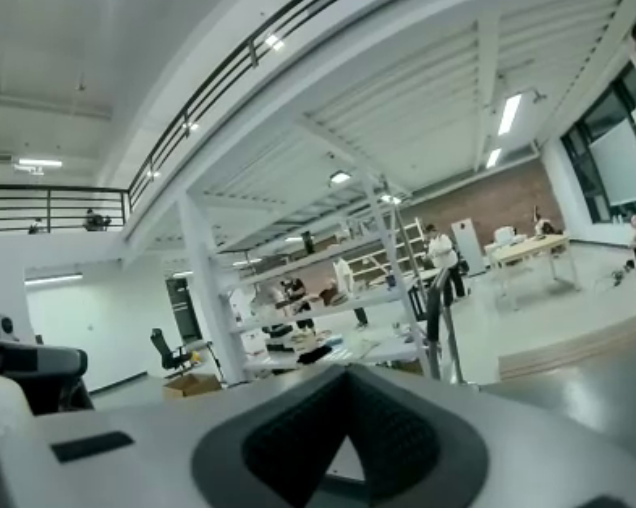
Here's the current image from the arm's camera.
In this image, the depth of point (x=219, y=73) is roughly 2.48 m.
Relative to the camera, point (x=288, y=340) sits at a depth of 2.60 m.
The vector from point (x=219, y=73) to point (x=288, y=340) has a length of 3.23 m.
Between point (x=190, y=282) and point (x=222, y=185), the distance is 5.04 m.
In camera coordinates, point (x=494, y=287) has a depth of 3.98 m.
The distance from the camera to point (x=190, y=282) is 7.30 m.
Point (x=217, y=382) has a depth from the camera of 2.45 m.
